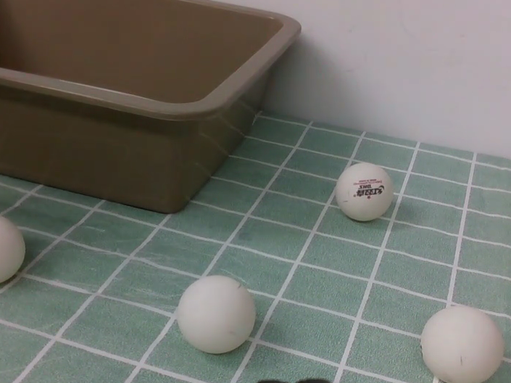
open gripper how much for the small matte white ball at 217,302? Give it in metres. 0.040 m
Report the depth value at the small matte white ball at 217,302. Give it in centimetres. 32.6 cm
